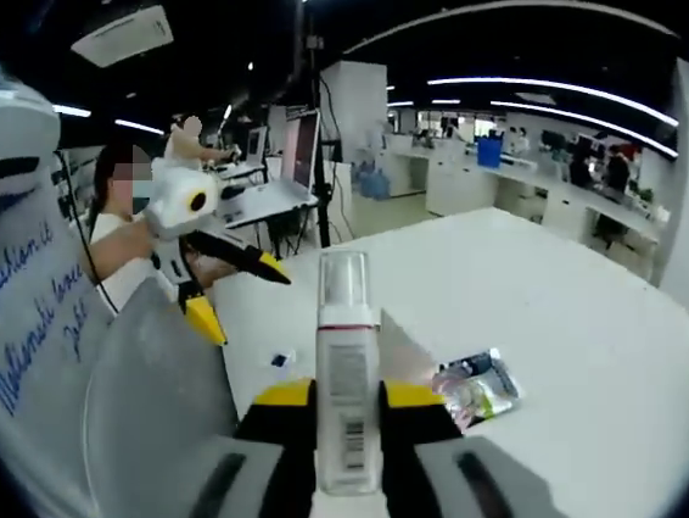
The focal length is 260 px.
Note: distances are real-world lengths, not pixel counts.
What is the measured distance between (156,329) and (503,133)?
19.421ft

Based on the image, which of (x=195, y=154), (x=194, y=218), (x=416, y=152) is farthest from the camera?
(x=416, y=152)

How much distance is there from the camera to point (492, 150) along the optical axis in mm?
2318

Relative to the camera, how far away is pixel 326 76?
3.930 metres

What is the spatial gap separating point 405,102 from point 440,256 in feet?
18.246

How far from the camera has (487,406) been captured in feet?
0.850

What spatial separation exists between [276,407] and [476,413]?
0.986ft

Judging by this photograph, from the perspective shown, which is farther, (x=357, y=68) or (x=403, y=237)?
(x=357, y=68)

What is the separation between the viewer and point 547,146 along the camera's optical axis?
3.386m

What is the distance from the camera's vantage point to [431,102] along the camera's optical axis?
4.705 m

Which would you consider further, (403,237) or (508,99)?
(508,99)

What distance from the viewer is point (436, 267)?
59.4cm

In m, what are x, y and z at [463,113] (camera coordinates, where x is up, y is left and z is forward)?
(3.130, -2.507, 4.407)

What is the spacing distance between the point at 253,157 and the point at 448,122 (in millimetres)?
4550

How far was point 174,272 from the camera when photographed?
21.6cm

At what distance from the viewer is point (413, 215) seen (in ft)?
9.885

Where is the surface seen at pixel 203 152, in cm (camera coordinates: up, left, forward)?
(75.8, 100.2, 151.0)

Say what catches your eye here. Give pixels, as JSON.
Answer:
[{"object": "clear-capped pump bottle", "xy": [343, 341]}]
